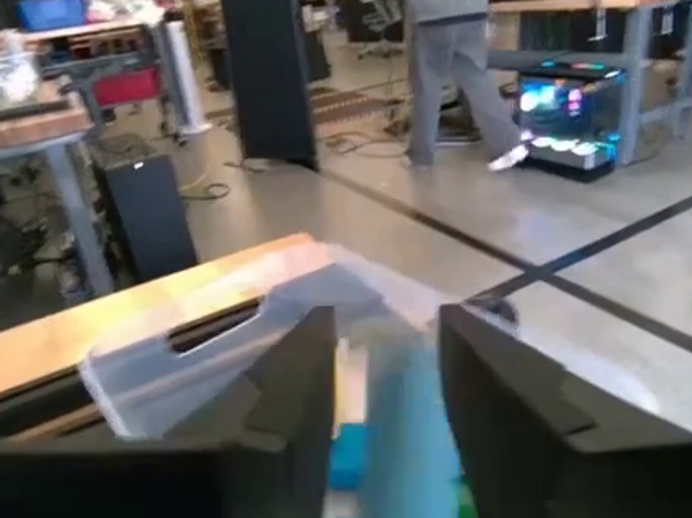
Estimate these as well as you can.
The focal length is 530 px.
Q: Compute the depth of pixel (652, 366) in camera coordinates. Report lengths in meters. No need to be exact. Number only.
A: 1.44
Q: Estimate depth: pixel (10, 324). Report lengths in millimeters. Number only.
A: 1672
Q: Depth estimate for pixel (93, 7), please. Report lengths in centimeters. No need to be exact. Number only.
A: 337
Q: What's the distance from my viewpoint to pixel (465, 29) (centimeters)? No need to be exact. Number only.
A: 254
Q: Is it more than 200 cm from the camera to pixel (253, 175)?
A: yes
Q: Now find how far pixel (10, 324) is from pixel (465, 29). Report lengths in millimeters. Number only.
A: 2302
